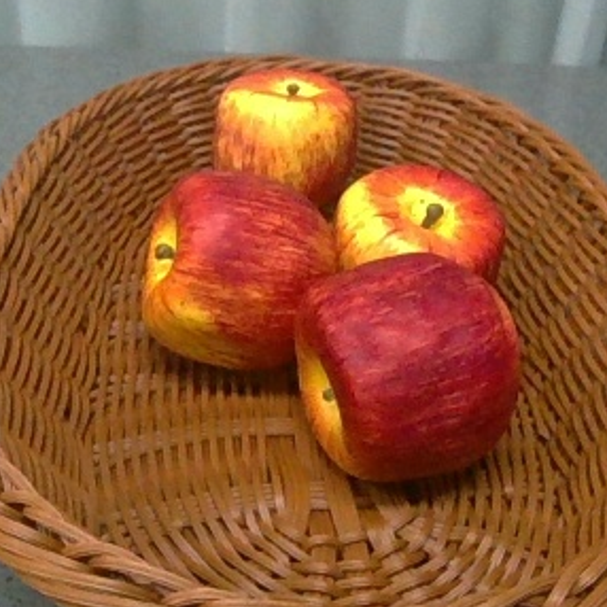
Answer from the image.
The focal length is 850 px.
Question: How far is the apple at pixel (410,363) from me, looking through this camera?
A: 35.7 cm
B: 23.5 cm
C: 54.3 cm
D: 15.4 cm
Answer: B

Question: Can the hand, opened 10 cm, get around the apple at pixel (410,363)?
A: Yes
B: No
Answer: A

